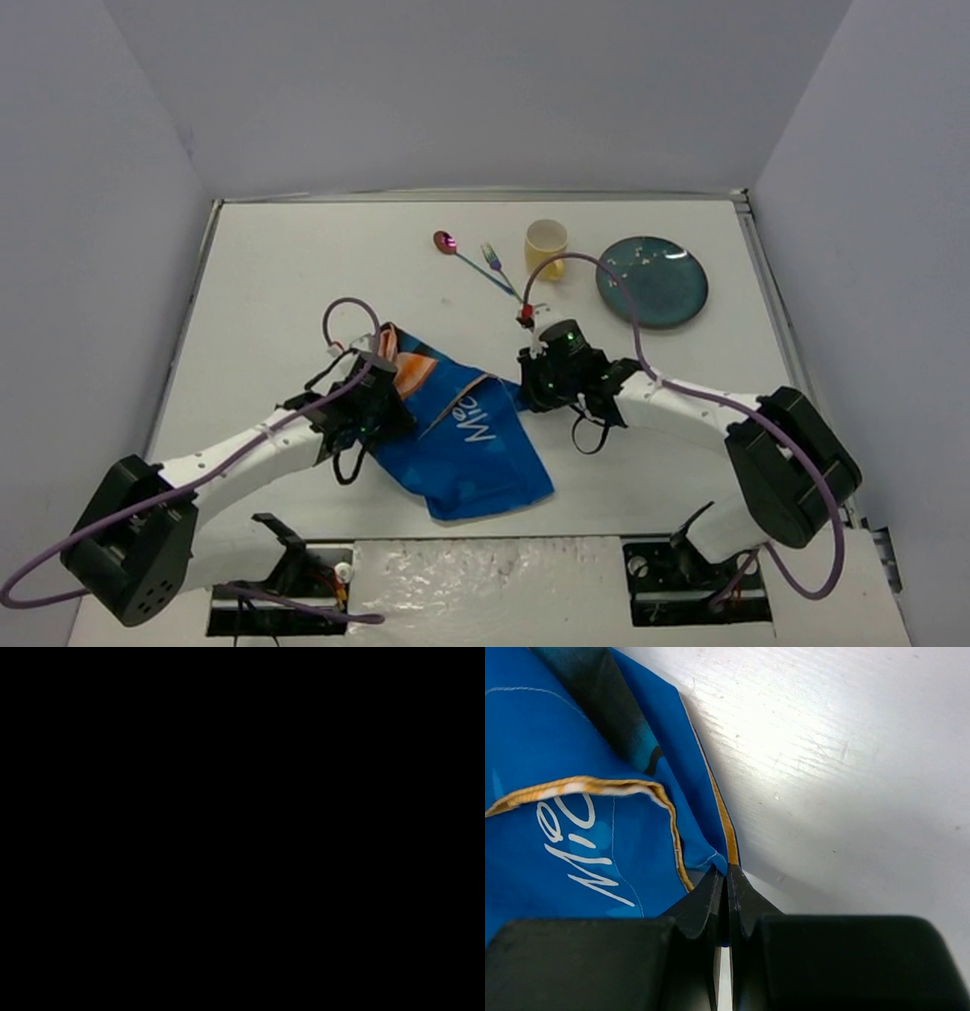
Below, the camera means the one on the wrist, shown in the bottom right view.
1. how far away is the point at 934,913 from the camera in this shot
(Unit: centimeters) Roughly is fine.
Roughly 16 cm
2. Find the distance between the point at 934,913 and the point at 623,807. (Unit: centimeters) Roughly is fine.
Roughly 18 cm
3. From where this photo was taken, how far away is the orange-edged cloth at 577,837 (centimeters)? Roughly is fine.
Roughly 17 cm
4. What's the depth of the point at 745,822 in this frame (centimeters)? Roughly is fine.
Roughly 18 cm
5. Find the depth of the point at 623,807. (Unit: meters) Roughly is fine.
Roughly 0.16 m
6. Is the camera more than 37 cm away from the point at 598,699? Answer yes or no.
No
